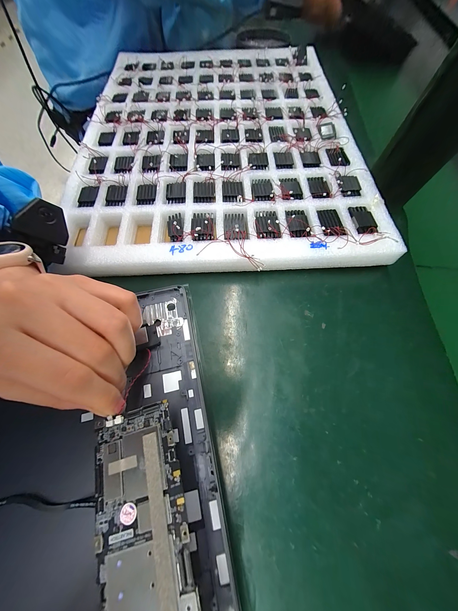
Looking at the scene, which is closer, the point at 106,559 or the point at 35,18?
the point at 106,559

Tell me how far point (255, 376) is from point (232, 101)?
41.4cm

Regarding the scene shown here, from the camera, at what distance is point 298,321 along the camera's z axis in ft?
0.666

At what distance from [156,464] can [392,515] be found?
179 mm

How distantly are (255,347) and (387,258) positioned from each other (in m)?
0.166

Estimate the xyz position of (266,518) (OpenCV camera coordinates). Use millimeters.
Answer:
(28, 155, 144)

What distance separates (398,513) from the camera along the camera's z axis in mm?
146

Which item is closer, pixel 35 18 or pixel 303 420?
pixel 303 420

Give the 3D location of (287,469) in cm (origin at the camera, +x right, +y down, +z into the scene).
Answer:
(4.6, 12.9, 15.6)

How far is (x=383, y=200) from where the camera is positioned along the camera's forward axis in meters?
0.226

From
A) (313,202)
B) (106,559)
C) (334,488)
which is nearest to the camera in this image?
(106,559)

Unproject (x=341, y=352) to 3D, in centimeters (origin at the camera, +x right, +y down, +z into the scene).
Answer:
(11.0, 4.6, 19.3)

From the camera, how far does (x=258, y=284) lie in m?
0.219

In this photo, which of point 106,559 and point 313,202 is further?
point 313,202

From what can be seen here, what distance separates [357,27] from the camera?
40.1cm

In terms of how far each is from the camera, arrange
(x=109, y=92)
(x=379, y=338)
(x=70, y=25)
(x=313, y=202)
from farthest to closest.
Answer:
1. (x=70, y=25)
2. (x=109, y=92)
3. (x=313, y=202)
4. (x=379, y=338)

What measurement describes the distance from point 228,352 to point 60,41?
0.773 m

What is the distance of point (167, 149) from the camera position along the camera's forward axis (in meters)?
0.267

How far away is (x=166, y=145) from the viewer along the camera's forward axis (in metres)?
0.271

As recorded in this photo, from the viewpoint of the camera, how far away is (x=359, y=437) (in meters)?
0.165

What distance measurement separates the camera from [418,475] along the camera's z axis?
15.4 cm

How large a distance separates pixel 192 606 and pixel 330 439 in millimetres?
130

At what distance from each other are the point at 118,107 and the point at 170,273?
301 millimetres
